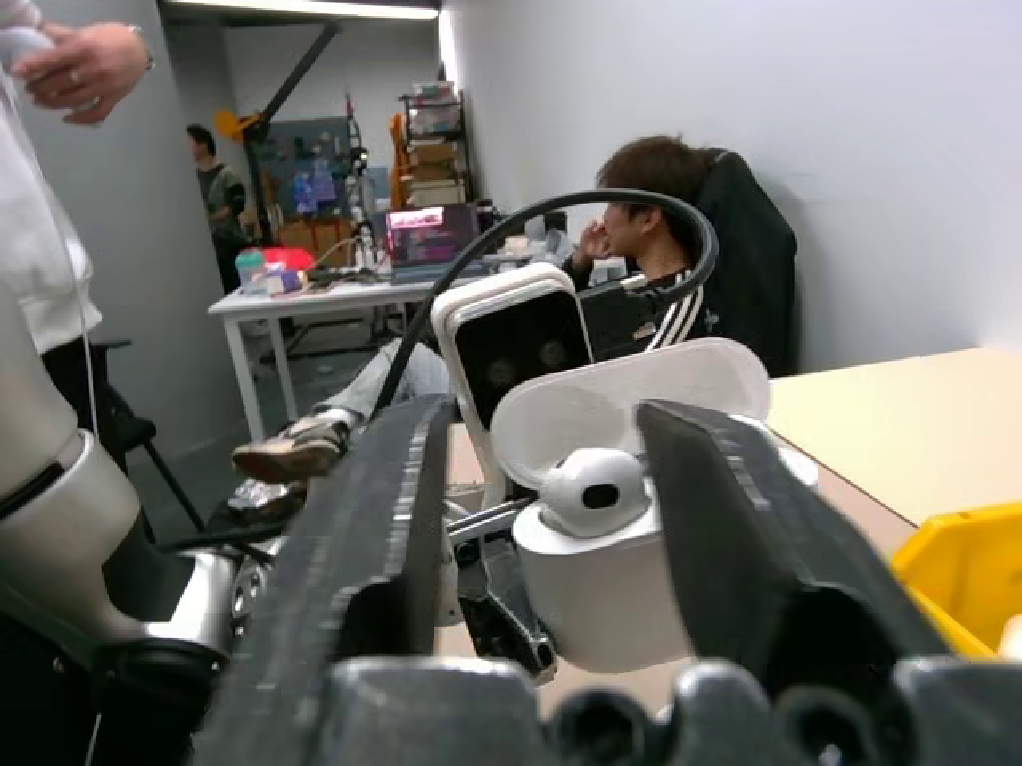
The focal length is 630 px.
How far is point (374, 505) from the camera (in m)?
0.065
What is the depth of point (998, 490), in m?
0.495
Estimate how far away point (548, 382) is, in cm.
15.6
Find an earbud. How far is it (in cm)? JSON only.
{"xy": [594, 495], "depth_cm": 13.7}
